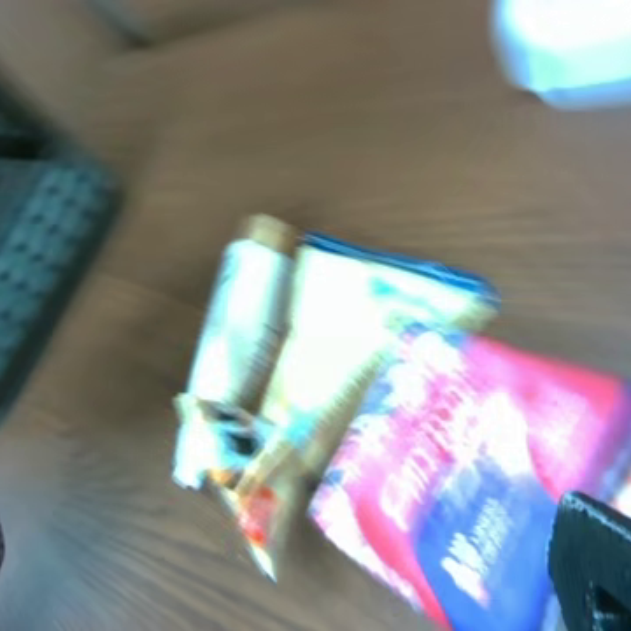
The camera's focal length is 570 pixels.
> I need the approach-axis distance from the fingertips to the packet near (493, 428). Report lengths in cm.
14cm.
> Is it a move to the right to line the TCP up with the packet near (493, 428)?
Yep.
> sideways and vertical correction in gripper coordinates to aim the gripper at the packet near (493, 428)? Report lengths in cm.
Right 10cm / down 8cm.
